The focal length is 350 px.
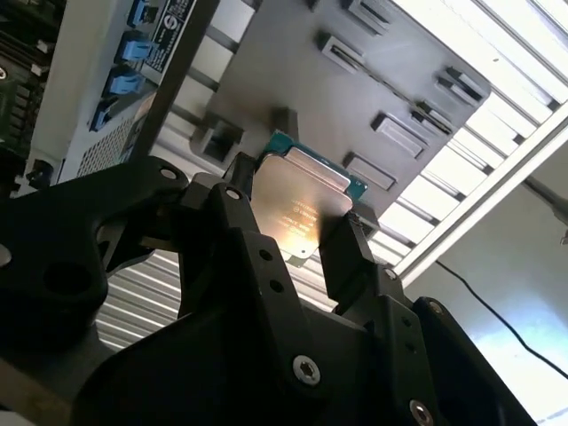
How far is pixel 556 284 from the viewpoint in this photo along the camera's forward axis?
5.224 ft

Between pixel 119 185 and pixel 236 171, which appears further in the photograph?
pixel 236 171

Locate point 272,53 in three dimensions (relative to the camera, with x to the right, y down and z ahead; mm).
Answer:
(-9, -140, 308)

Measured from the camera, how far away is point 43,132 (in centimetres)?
17.3

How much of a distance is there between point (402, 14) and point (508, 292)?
1709mm

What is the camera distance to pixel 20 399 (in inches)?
2.19

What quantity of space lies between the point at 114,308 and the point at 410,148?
17.06 inches

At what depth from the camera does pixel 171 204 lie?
0.099m

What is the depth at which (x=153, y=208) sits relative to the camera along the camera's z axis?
9.4 cm

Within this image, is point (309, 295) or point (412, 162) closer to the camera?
point (412, 162)

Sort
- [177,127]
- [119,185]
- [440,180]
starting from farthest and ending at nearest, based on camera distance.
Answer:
[440,180] > [177,127] > [119,185]

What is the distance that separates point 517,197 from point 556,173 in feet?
0.477

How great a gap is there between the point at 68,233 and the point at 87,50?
0.121 meters

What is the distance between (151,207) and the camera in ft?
0.306

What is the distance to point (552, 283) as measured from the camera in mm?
1589

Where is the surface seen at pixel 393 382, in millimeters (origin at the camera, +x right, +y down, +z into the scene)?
(22, 34, 70)

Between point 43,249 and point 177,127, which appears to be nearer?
point 43,249

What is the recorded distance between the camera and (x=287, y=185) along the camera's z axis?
0.433 ft

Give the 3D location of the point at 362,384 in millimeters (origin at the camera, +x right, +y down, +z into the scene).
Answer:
(17, 37, 74)

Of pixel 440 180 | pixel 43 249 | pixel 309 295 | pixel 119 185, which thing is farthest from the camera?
pixel 309 295

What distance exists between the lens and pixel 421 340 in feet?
0.287

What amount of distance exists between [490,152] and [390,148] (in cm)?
11.0
